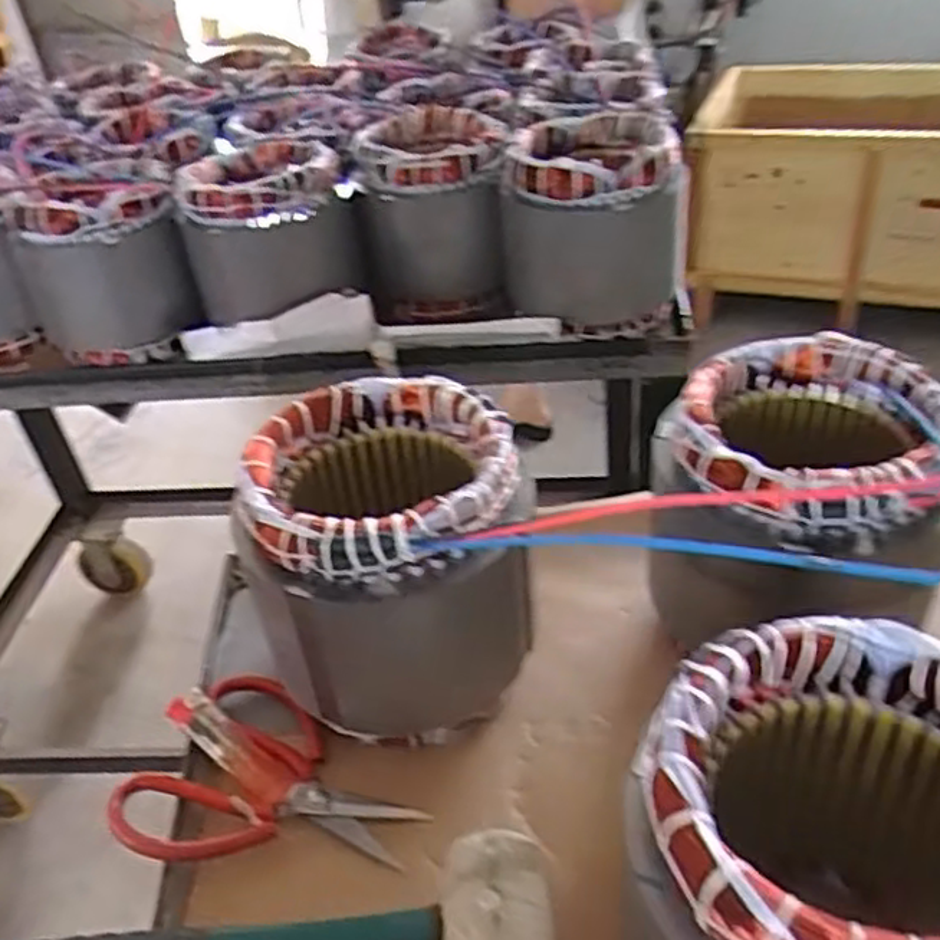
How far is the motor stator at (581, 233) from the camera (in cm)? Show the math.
Edges: (593, 113), (593, 330)
Actual span: about 19.6 cm
Apparent span = 330 - 113 = 217 px
Focal length: about 880 px
Depth = focal length * actual span / apparent span = 880 * 19.6 / 217 = 79.5 cm
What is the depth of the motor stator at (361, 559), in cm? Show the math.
Edges: (383, 378), (383, 740)
Actual span: about 20.3 cm
Apparent span = 740 - 378 = 362 px
Depth = focal length * actual span / apparent span = 880 * 20.3 / 362 = 49.3 cm
